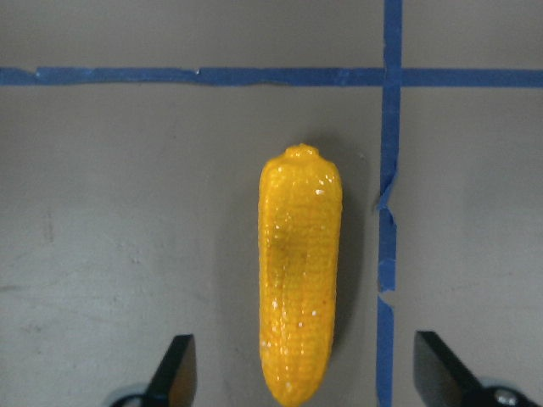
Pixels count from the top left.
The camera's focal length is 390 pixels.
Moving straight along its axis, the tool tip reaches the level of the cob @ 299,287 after 1 in.
